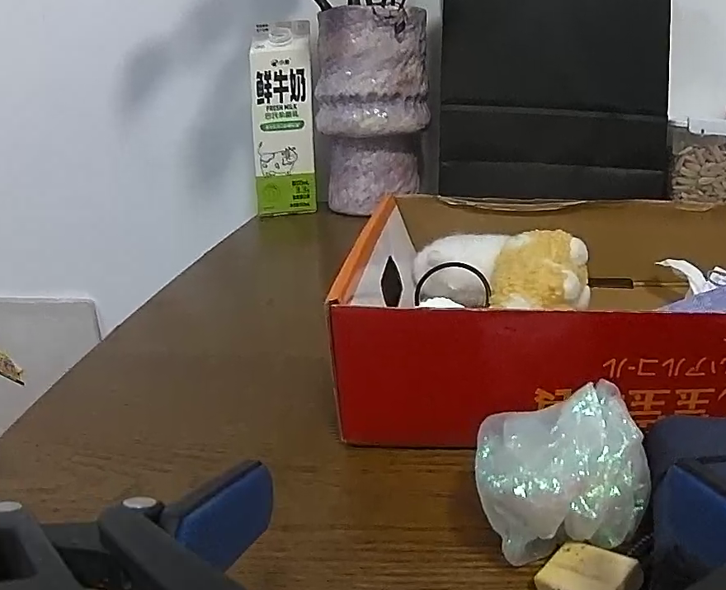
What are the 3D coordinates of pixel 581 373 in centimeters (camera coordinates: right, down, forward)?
(9.3, 3.4, 25.0)

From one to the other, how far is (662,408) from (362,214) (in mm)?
502

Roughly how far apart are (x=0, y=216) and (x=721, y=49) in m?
1.156

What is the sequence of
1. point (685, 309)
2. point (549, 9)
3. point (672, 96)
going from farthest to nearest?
point (672, 96)
point (549, 9)
point (685, 309)

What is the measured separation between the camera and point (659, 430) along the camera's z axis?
0.235m

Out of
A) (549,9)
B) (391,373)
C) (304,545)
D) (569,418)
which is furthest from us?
(549,9)

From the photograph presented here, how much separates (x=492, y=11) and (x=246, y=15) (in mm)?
343

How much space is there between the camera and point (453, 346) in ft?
0.836

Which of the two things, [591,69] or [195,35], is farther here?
[195,35]

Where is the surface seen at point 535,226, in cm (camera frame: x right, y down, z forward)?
(13.1, -5.3, 45.8)

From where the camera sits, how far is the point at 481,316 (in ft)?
0.809

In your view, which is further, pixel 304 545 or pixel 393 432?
pixel 393 432

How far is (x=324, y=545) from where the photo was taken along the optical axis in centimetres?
22.8

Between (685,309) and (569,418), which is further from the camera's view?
(685,309)

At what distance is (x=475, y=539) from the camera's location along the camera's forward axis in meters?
0.223

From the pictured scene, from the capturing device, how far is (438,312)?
250mm

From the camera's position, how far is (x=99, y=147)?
34.34 inches

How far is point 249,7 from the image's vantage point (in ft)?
2.498

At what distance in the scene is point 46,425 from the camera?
32.0 cm

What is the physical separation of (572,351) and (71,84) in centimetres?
88.4

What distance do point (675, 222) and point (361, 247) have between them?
0.265m

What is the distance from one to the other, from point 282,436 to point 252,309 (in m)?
0.180

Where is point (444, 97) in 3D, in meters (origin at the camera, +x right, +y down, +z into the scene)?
(0.085, -0.217, 0.652)
